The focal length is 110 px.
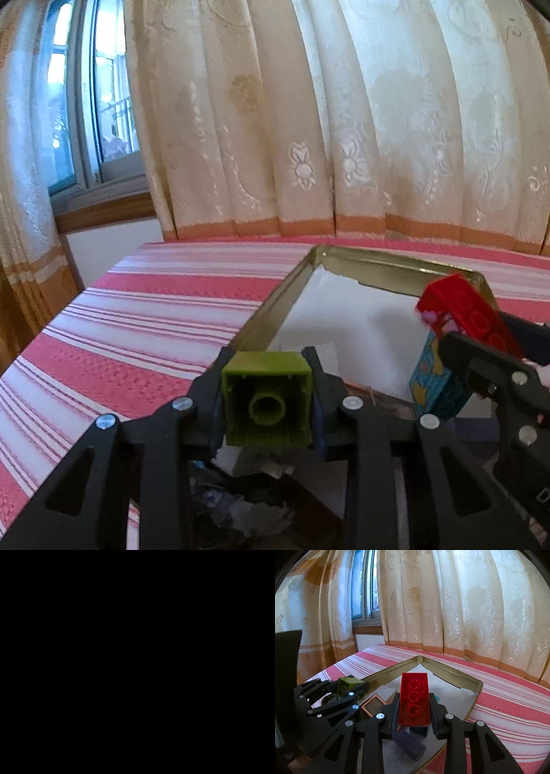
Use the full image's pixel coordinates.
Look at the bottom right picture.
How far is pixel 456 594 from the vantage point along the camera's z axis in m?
0.278

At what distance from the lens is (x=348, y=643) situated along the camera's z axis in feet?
2.483

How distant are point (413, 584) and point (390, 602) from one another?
5.95 inches

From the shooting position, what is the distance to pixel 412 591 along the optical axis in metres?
0.358

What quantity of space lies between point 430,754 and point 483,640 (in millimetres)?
386

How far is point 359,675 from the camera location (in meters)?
0.313

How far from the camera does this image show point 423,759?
0.111 meters

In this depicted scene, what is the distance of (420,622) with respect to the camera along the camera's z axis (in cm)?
42.3

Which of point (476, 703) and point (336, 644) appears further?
point (336, 644)

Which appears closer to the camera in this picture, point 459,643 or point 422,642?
point 459,643

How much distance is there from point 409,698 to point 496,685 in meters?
0.296

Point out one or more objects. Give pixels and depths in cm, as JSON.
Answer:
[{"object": "purple block", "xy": [410, 744], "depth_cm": 10.3}, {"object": "gold tin", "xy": [455, 673], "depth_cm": 24.4}, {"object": "red brick", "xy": [414, 700], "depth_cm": 10.9}, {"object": "green brick", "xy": [349, 683], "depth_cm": 13.4}]

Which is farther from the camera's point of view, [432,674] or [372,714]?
[432,674]

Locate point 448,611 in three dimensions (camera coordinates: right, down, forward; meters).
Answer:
(0.123, -0.205, 0.324)

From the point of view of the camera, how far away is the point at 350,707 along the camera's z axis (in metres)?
0.095

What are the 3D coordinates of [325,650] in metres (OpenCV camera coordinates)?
(-0.919, -0.194, 0.803)

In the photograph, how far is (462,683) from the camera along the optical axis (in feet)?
0.771

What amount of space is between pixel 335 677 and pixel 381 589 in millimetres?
464
